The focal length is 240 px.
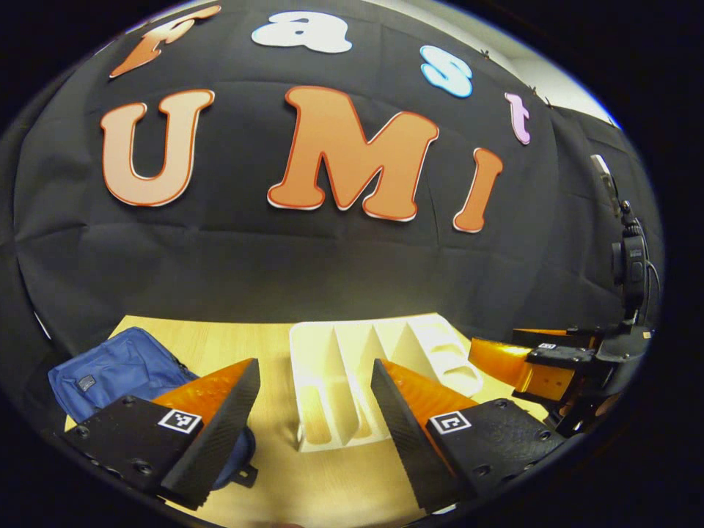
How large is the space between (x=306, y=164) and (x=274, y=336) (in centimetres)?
51.7

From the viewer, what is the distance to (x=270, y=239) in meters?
0.516

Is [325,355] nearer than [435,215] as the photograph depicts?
Yes

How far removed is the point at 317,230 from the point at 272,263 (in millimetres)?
145

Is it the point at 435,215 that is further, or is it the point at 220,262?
the point at 435,215

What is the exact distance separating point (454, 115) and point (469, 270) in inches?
23.66

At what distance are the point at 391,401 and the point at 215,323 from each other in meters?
0.666

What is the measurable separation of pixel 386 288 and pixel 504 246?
56.3 cm

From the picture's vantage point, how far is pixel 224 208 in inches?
17.18

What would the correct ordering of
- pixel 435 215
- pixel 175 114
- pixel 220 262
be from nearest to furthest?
1. pixel 175 114
2. pixel 220 262
3. pixel 435 215

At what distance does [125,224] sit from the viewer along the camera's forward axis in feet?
1.196

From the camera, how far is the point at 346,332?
454mm

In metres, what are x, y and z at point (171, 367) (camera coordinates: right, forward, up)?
(-0.340, 0.312, -0.231)

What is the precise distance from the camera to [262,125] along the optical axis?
0.362 m

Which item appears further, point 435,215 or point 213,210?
point 435,215

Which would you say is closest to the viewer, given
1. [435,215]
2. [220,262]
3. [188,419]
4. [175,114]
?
[188,419]

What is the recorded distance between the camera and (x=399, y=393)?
0.335 ft

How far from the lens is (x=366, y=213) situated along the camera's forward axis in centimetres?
54.8

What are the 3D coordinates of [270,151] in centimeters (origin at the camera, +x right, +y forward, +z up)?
(-15.3, 39.9, 25.9)

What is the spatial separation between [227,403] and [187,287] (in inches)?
22.79

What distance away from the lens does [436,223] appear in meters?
0.645

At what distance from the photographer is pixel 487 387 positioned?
18.76 inches

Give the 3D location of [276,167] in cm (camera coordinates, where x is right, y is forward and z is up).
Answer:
(-14.5, 42.2, 22.5)
